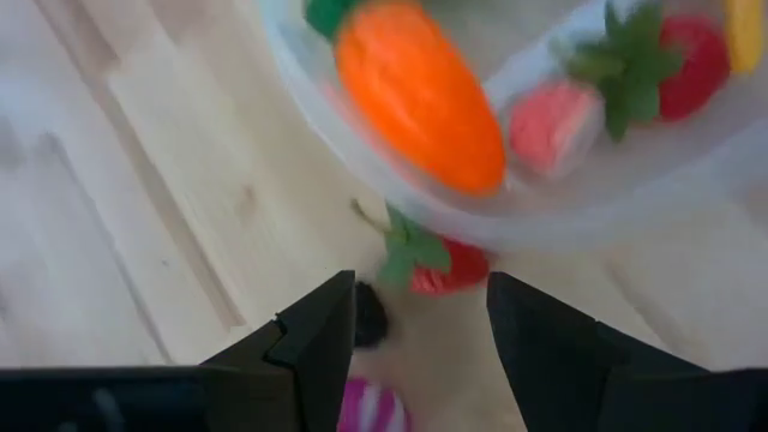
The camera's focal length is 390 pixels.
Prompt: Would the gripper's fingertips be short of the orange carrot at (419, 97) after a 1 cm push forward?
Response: Yes.

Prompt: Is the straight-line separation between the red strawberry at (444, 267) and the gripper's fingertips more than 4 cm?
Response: No.

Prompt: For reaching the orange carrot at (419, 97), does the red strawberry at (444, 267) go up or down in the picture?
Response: Up.

